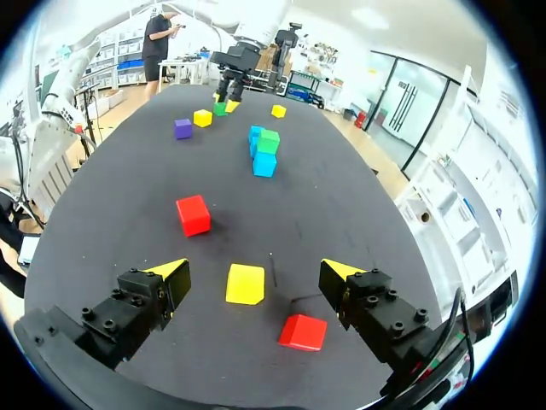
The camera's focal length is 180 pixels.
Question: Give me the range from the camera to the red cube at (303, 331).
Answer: about 11.7 cm

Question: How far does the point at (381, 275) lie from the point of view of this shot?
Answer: about 6.9 cm

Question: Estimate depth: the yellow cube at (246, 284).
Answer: about 13.9 cm

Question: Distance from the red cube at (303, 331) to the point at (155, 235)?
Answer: about 18.0 cm

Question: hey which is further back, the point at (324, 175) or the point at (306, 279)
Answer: the point at (324, 175)

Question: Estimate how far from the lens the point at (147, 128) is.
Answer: about 32.3 cm

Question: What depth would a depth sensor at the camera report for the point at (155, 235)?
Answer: about 17.7 cm

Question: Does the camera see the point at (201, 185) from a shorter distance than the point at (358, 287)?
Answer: no

